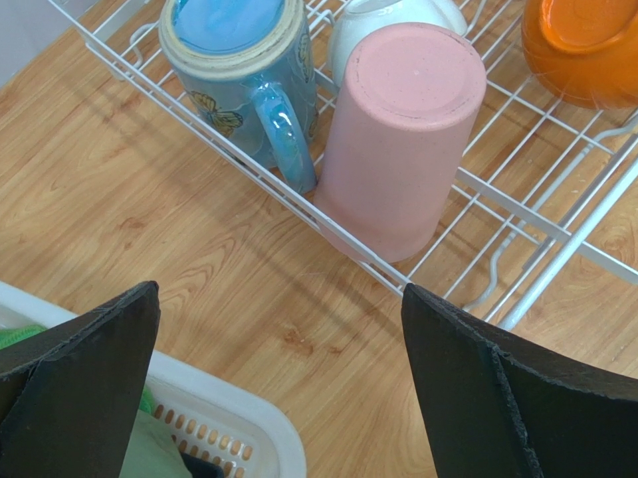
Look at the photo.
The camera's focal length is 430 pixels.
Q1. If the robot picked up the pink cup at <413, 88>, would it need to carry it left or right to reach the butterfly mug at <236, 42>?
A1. left

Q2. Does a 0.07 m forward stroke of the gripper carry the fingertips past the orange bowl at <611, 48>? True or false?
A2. false

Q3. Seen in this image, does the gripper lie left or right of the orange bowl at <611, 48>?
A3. left

